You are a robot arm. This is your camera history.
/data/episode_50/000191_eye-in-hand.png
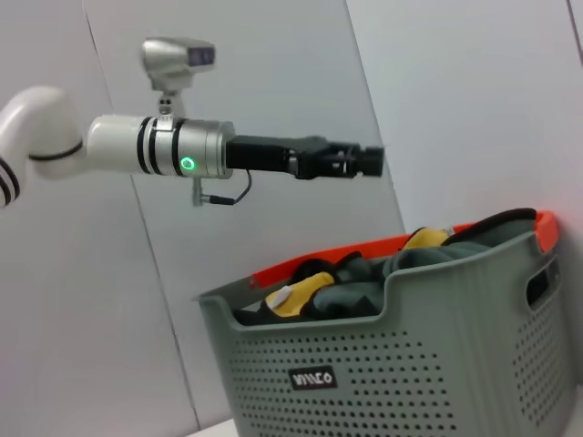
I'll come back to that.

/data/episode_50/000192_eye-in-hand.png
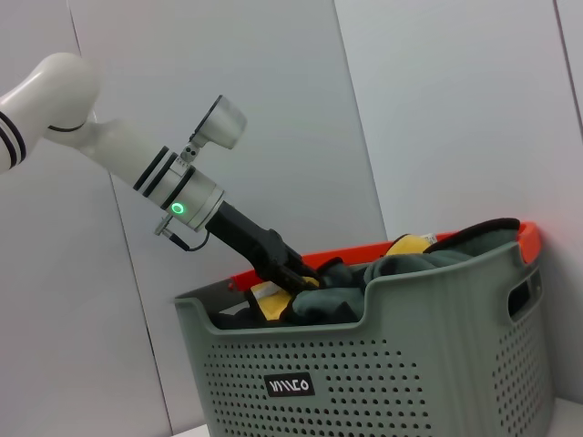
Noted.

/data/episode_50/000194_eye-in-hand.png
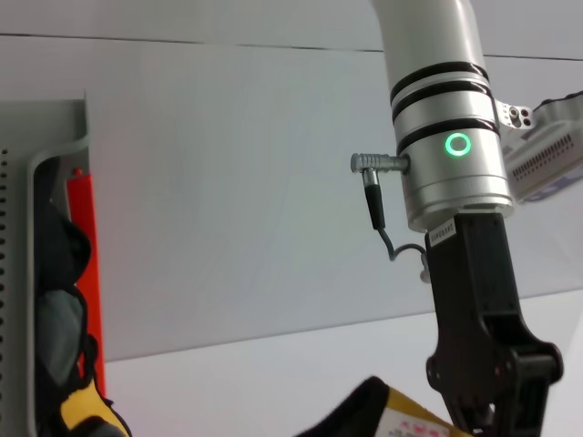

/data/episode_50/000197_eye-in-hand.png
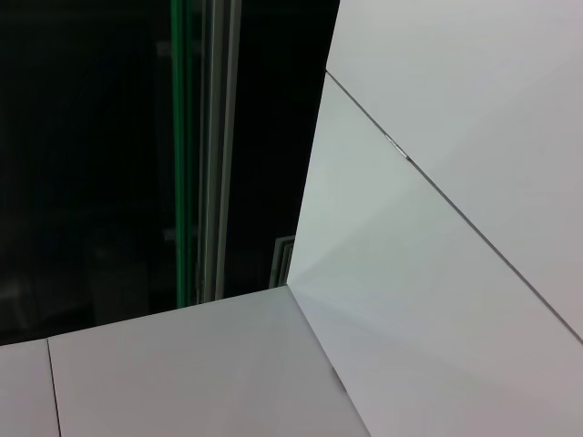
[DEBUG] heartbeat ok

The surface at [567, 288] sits 41 cm from the camera.
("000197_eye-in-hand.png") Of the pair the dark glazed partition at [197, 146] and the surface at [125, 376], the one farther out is the dark glazed partition at [197, 146].
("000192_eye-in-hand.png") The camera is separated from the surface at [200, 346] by 58 cm.
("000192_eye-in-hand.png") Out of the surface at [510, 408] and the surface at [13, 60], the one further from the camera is the surface at [13, 60].
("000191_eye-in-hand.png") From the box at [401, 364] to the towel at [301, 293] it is 17 cm.
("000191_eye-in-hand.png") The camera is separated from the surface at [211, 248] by 77 cm.
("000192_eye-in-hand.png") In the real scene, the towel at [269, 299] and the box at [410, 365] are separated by 21 cm, point to point.
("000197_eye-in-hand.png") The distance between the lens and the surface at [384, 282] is 65 cm.
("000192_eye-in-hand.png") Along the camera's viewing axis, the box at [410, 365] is 44 cm out.
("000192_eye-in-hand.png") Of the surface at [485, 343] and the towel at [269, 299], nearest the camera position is the surface at [485, 343].
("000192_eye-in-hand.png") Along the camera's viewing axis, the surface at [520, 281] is 48 cm out.
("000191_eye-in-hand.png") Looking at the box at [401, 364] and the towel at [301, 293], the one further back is the towel.
